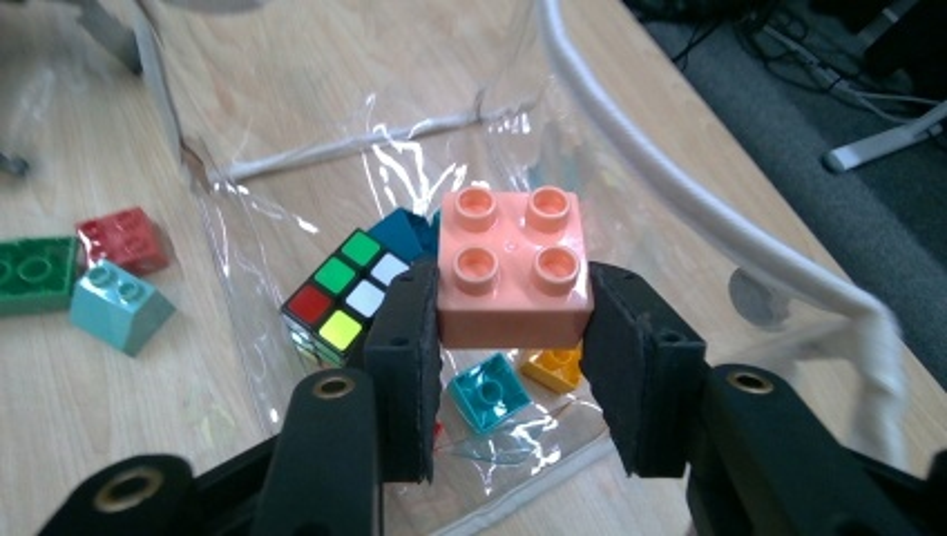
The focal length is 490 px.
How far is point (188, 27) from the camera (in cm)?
34.7
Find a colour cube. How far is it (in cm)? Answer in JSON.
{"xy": [340, 293], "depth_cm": 22.5}
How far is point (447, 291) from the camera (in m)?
0.088
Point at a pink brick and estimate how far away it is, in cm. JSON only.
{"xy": [512, 269], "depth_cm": 9.2}
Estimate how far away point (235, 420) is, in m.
0.246
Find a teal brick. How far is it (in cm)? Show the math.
Pixel: (488, 394)
Opposite edges: (461, 410), (517, 377)
Size in pixels = sqrt((517 - 461)^2 + (410 - 377)^2) = 65 px
Real size: about 3.4 cm
Depth = focal length * real size / size in pixels = 490 * 3.4 / 65 = 25.6 cm
